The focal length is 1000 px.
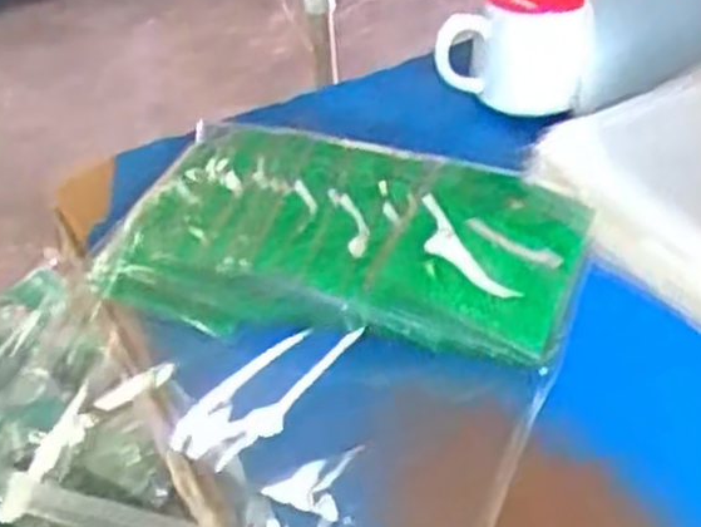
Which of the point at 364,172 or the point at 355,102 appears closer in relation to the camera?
the point at 364,172

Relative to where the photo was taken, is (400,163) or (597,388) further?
(400,163)

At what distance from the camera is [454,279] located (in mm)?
584

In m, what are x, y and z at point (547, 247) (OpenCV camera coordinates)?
(0.121, -0.010, 0.610)

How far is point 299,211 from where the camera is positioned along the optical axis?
2.041 feet

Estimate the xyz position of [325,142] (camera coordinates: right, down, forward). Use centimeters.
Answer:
(-1.7, -8.1, 66.6)

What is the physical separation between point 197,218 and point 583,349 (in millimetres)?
250

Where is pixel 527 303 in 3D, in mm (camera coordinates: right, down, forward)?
(103, 23, 576)

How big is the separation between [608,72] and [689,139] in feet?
0.429

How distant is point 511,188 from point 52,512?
1.086ft

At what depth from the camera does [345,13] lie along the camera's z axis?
2483 mm

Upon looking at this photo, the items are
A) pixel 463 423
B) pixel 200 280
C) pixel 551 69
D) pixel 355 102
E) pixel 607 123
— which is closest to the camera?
pixel 463 423

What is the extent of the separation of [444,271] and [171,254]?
0.167 m

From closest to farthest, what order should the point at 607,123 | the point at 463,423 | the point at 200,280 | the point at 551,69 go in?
the point at 463,423 → the point at 200,280 → the point at 607,123 → the point at 551,69

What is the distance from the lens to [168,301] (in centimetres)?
62.0

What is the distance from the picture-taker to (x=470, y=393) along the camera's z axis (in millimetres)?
554

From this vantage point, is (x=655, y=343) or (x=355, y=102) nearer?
(x=655, y=343)

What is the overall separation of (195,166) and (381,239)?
0.151m

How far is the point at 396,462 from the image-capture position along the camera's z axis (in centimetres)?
53.7

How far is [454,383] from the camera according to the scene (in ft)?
1.839

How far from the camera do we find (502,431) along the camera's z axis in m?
0.531

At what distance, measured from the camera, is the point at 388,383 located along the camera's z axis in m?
0.576

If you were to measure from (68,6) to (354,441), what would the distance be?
2.466 metres
